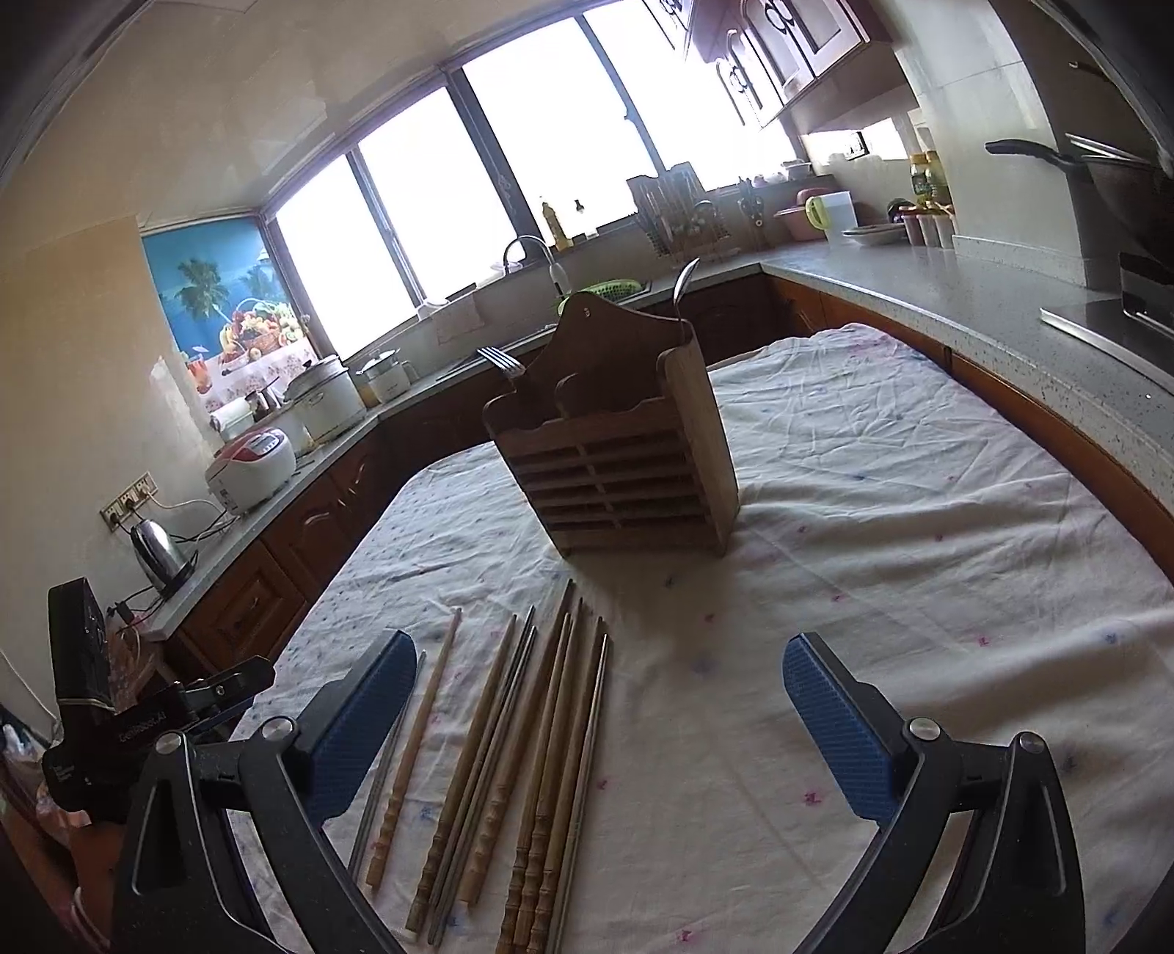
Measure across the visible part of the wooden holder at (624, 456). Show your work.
True span ≈ 17.7 cm
Edge pixels: (568, 298), (638, 551)
Span in pixels = √((638 - 568)² + (551 - 298)²) = 263 px
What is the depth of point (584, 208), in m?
1.86
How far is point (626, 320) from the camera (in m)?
0.27
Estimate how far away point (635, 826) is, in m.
0.15
